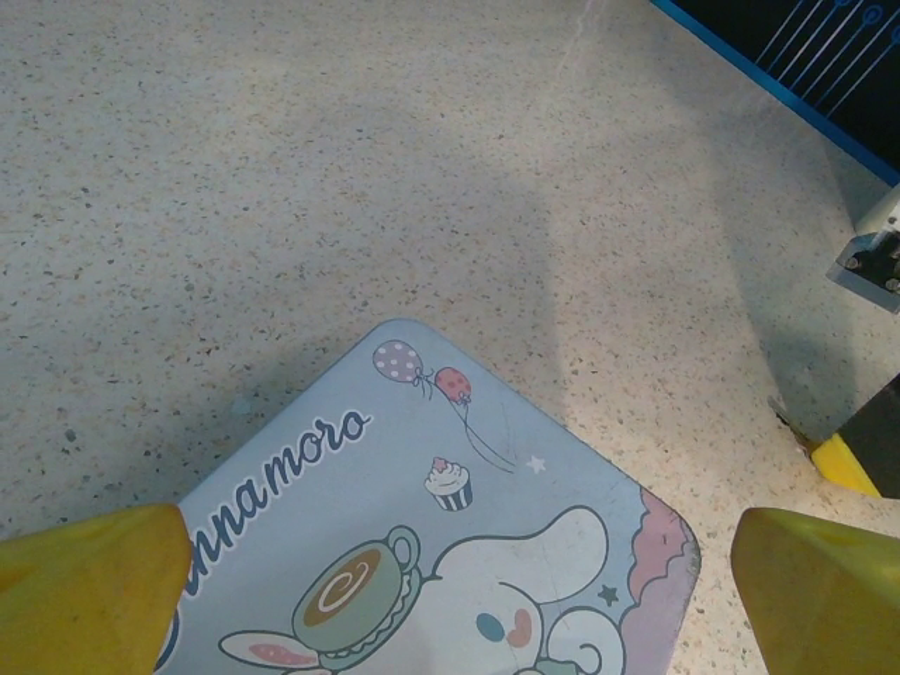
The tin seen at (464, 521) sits 15.6 centimetres from the camera.
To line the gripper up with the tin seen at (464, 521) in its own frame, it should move 0.2 centimetres right and 4.5 centimetres down.
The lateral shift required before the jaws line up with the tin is 0.2 centimetres right.
